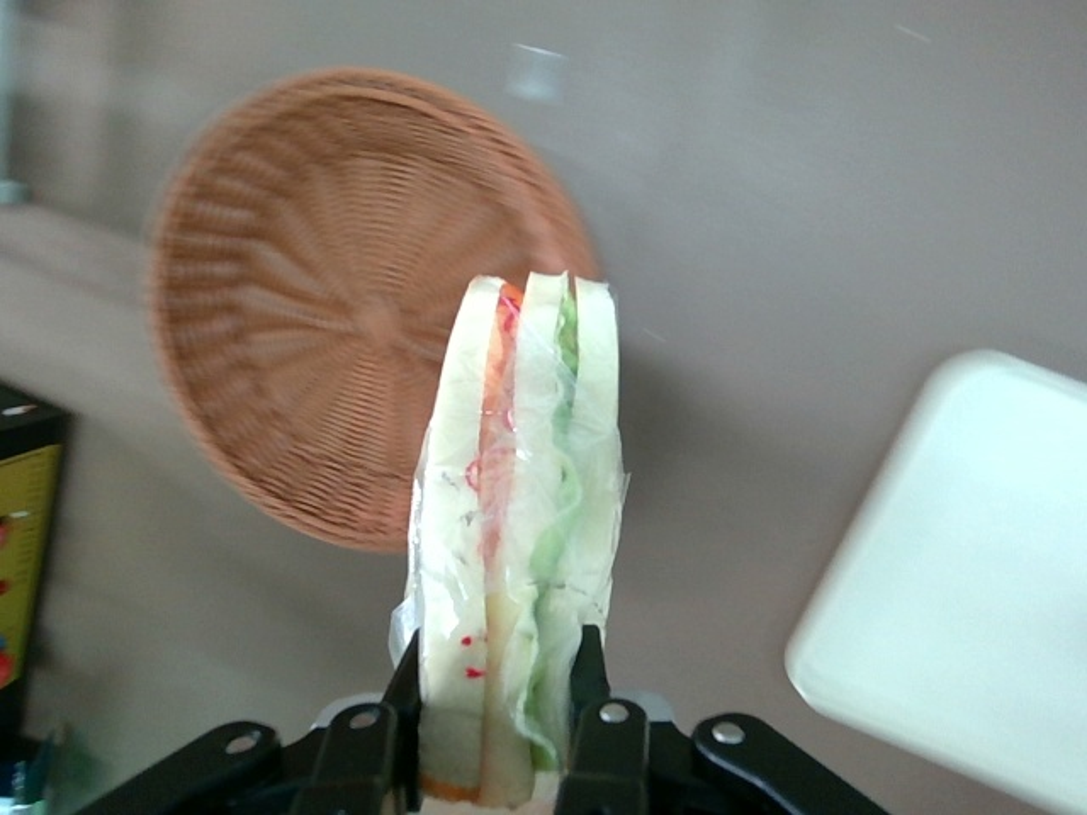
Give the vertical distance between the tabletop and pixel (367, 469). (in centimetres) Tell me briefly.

Relative to the tabletop, the height of pixel (367, 469) is 1.8 centimetres.

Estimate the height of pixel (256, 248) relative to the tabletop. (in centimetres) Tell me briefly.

Pixel (256, 248) is 1.6 centimetres above the tabletop.

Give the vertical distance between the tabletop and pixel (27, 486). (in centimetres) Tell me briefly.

Measured up from the tabletop, pixel (27, 486) is at 3.1 centimetres.

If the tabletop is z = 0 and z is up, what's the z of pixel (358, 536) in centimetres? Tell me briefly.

Relative to the tabletop, the height of pixel (358, 536) is 5.8 centimetres.

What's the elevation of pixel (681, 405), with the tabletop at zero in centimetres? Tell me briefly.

Pixel (681, 405) is 0.0 centimetres above the tabletop.

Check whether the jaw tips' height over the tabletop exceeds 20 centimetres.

yes

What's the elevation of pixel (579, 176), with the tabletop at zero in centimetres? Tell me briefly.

Pixel (579, 176) is 0.0 centimetres above the tabletop.

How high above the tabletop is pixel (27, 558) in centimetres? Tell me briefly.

Relative to the tabletop, the height of pixel (27, 558) is 2.0 centimetres.

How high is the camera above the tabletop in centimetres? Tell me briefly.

The camera is 43.7 centimetres above the tabletop.

